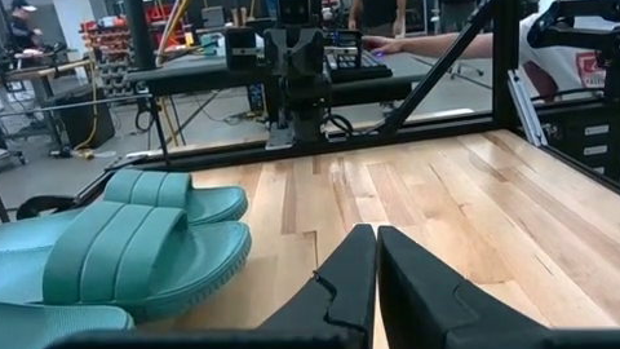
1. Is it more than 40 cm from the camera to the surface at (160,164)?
Yes.
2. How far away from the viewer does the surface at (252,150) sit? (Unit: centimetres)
Roughly 73.2 cm.
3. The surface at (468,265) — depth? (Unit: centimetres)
Maybe 37.3 cm.
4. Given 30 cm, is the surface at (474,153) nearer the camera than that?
No.
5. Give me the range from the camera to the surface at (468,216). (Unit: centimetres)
Somewhere near 45.2 cm.
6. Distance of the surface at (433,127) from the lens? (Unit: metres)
I'd say 0.694 m.
